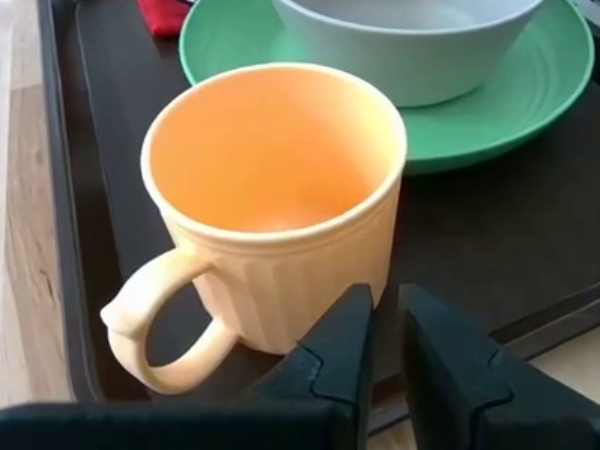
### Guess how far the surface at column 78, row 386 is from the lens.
19.4 centimeters

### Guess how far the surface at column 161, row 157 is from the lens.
17.2 centimeters

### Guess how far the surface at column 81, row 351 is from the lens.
20.2 centimeters

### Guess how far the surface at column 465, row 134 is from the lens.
28.1 centimeters

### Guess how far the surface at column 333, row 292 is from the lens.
16.5 centimeters

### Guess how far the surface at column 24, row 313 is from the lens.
24.0 centimeters

